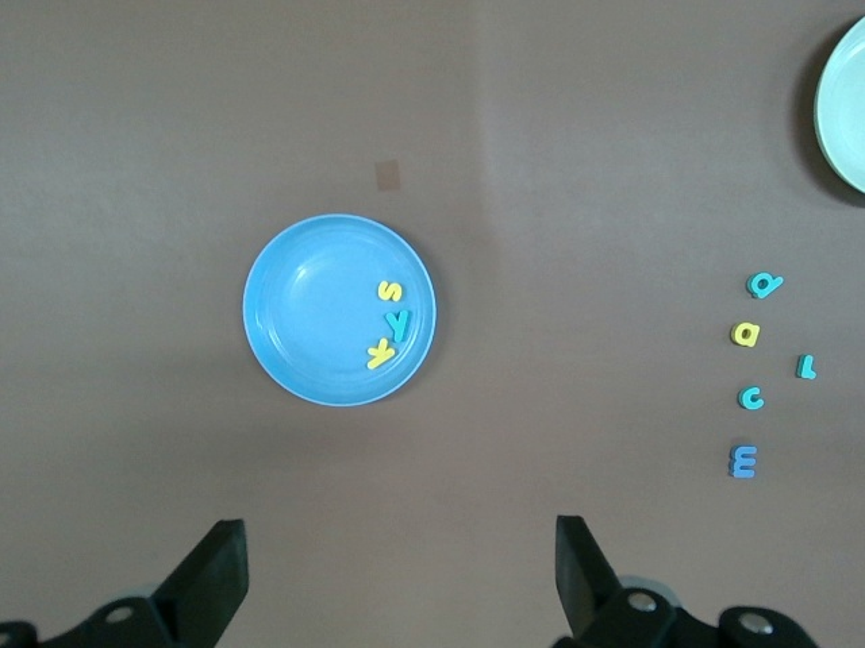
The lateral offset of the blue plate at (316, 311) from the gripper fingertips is 118 mm to the left.
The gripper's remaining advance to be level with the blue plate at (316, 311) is 399 mm.
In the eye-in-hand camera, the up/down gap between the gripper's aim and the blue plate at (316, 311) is 47 mm up.
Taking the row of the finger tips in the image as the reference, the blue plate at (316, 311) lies above it.
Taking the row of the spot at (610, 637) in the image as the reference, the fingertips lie above it.
